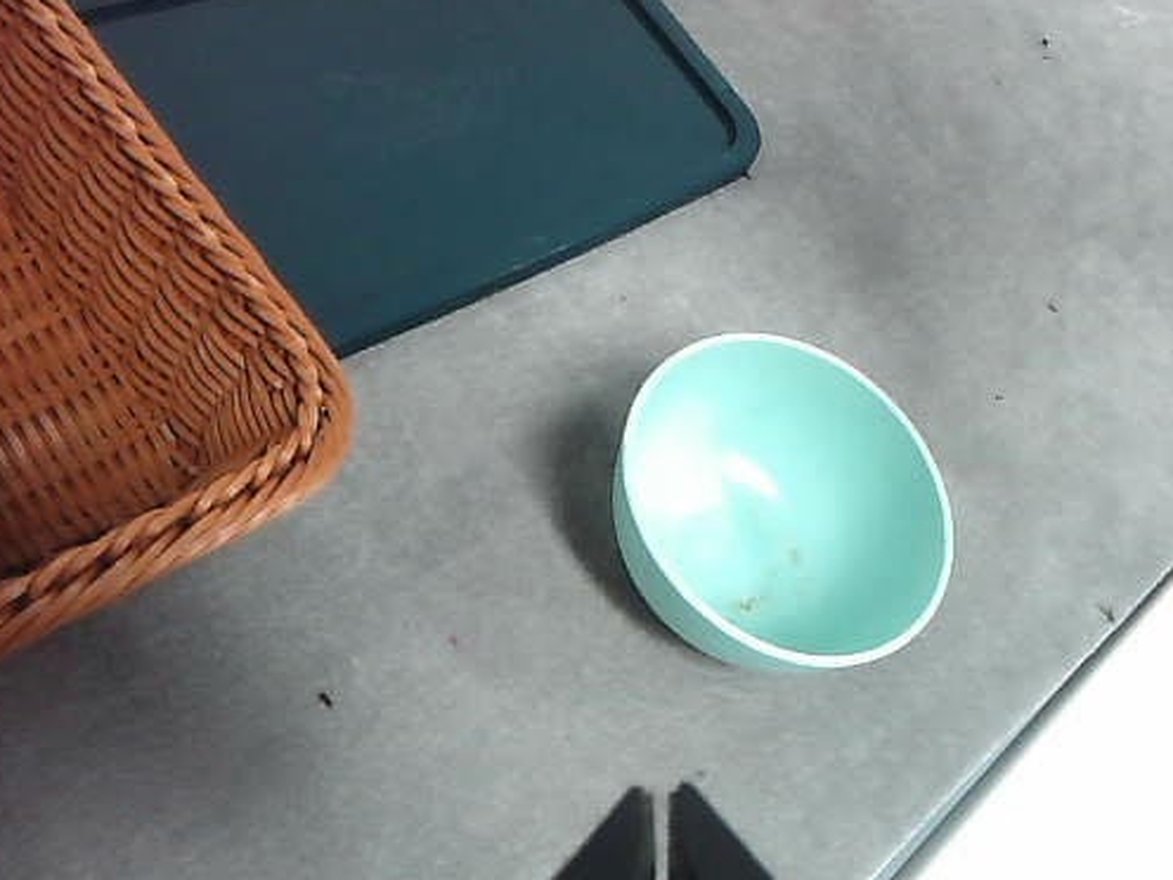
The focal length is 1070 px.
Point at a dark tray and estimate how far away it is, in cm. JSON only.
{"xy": [412, 133], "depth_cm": 41.4}
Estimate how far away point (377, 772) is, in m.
0.32
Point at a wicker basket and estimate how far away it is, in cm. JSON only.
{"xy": [105, 346], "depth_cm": 32.9}
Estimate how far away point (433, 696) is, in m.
0.33
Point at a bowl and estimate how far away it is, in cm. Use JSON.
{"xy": [786, 497], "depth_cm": 40.6}
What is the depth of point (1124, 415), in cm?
51.4
